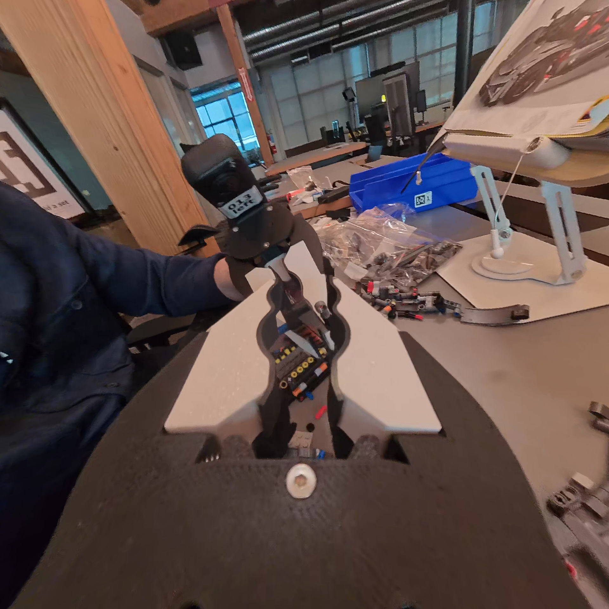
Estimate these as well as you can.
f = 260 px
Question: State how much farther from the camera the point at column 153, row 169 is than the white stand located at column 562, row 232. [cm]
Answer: 42.3

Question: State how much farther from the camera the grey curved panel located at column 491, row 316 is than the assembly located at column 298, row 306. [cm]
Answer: 14.1

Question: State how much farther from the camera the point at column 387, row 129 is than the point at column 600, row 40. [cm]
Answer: 405.4

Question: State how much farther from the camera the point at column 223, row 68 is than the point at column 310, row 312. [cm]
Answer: 472.6

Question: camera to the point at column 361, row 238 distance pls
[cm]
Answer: 48.9

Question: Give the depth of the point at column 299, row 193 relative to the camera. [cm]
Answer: 105.5

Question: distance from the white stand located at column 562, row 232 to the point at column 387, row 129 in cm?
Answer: 501.8

